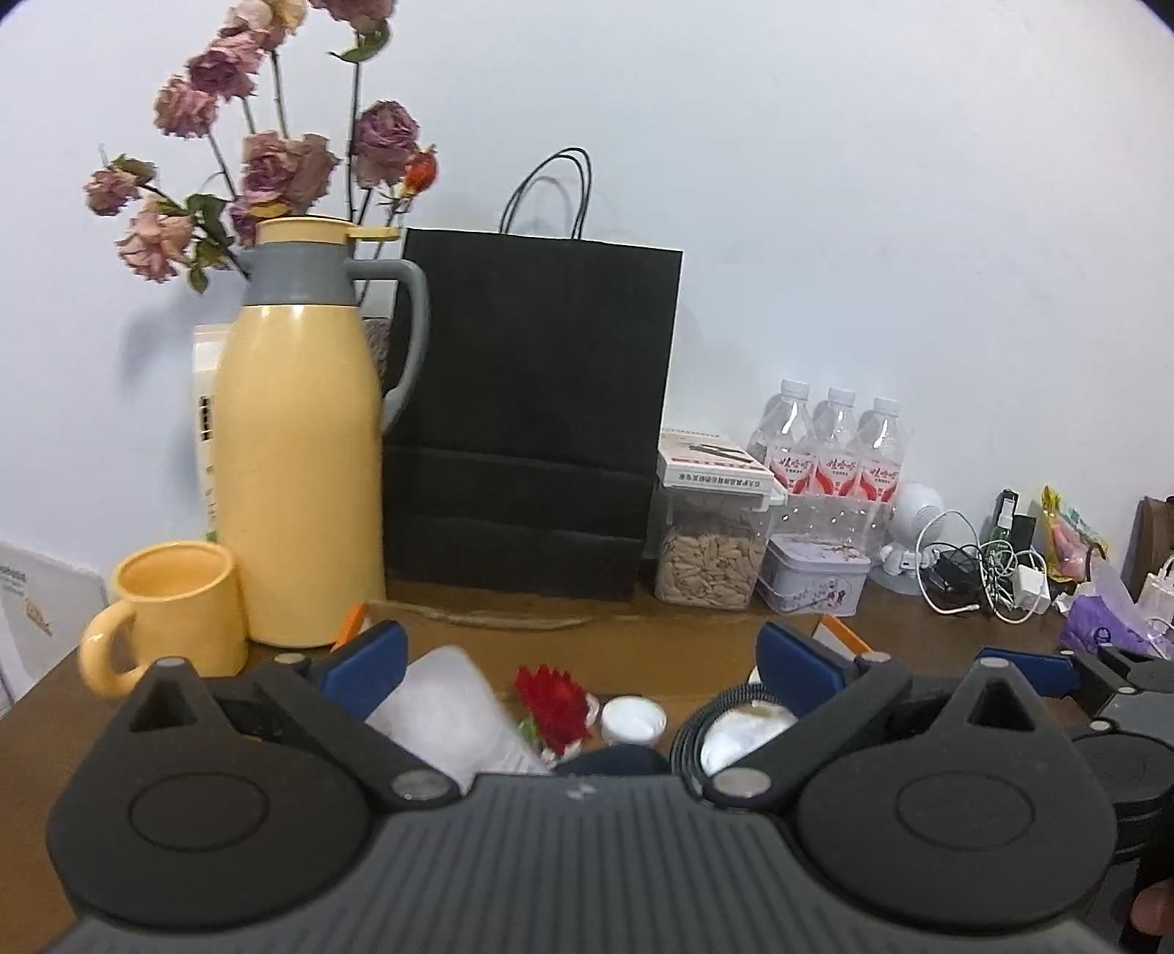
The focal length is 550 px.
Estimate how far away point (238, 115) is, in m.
0.461
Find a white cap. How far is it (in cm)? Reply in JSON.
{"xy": [632, 720], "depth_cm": 32.0}
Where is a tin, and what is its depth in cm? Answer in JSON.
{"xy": [811, 577], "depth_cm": 51.1}
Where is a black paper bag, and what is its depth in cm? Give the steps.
Location: (529, 418)
Opposite edges: (511, 593), (544, 237)
Apparent size = √((544 - 511)² + (593 - 237)²) = 358 px
Real size ≈ 33.1 cm
Depth = focal length × real size / apparent size = 550 × 33.1 / 358 = 50.9 cm
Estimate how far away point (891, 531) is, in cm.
61.5
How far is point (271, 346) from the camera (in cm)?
31.9
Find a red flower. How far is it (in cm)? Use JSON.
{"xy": [555, 704], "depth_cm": 29.6}
